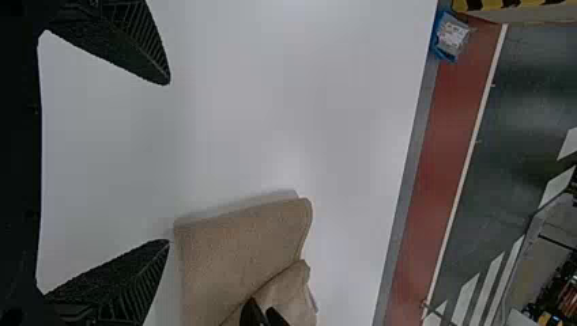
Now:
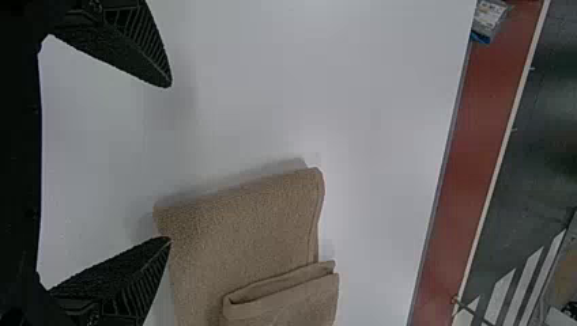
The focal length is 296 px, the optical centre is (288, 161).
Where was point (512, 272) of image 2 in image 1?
[476, 276]
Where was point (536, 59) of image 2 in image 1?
[497, 77]
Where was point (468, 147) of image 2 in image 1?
[436, 157]
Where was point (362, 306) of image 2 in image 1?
[330, 306]
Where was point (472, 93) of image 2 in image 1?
[440, 106]
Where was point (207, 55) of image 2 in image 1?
[190, 76]
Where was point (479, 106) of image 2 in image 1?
[446, 119]
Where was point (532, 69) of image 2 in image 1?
[493, 86]
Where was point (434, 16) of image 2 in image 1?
[394, 45]
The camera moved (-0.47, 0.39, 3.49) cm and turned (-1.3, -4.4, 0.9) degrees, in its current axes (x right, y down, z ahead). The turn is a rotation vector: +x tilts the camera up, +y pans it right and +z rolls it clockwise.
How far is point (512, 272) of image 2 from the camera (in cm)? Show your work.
In image 1: (476, 276)
Lens distortion: small
Without the rotation = (476, 276) rotated by (1.3, 4.4, -0.9) degrees = (510, 271)
Parallax in x = 510 - 512 = -2 px, too small to triangulate
Estimated depth: about 380.1 cm
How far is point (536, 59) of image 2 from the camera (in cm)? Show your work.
In image 1: (497, 77)
Lens distortion: small
Without the rotation = (497, 77) rotated by (1.3, 4.4, -0.9) degrees = (533, 61)
Parallax in x = 533 - 536 = -3 px, too small to triangulate
Estimated depth: about 239.0 cm
